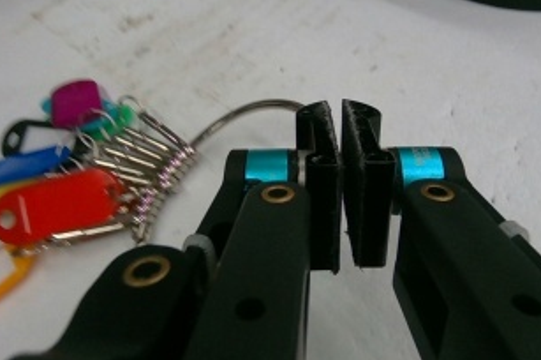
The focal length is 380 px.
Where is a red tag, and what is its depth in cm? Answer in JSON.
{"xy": [67, 203], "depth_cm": 14.3}
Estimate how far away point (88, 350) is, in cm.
4.6
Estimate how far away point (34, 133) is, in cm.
17.9
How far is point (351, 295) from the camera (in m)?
0.125
